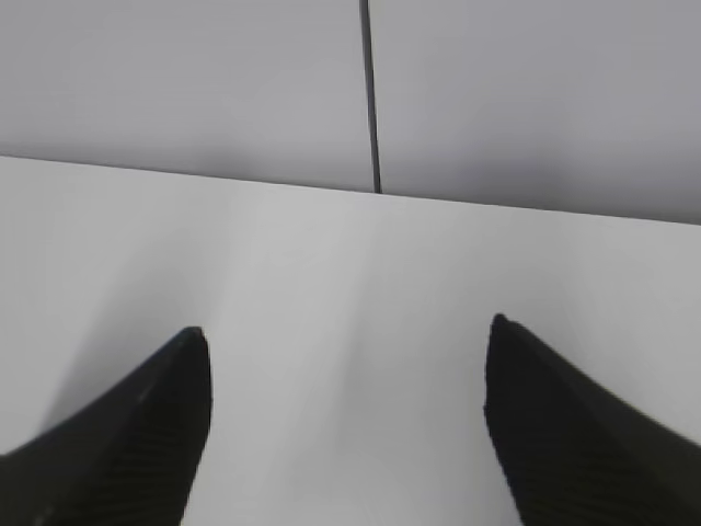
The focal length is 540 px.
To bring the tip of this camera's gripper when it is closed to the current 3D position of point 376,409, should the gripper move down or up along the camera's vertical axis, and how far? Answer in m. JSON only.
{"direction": "down", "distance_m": 0.053}

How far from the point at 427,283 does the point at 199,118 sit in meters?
0.168

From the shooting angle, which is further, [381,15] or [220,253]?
[220,253]

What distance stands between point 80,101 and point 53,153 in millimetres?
78

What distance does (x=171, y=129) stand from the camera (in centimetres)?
33.9

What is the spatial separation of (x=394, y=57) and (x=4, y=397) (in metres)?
0.260

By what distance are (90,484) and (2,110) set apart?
0.367 meters

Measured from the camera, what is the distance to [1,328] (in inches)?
11.78

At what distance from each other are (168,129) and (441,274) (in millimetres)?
193

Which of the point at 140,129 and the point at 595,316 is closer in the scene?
the point at 595,316

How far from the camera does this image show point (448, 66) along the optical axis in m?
0.261

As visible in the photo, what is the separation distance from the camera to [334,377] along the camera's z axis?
0.868 feet

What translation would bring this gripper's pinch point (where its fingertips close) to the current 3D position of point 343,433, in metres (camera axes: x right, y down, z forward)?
(-0.003, 0.063, 0.128)

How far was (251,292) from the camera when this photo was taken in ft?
0.970

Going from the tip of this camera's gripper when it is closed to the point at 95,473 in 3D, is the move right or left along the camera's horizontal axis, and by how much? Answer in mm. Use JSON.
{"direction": "left", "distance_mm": 31}

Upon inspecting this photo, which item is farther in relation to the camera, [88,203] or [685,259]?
[88,203]

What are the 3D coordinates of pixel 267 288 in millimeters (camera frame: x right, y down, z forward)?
(-47, 25, 296)

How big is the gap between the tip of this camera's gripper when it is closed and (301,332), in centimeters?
16.2

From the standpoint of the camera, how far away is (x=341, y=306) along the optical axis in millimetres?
286

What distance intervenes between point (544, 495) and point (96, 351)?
257 millimetres

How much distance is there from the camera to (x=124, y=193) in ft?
1.133

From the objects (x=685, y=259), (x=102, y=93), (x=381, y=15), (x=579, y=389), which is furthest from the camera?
(x=102, y=93)

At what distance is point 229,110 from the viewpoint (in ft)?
1.027

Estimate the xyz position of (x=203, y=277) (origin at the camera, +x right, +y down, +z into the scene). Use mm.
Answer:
(-85, 20, 304)

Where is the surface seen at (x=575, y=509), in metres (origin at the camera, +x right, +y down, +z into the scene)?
(0.032, 0.039, 0.079)

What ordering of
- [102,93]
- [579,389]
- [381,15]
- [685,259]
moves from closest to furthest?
[579,389]
[381,15]
[685,259]
[102,93]

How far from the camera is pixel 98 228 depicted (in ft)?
1.088
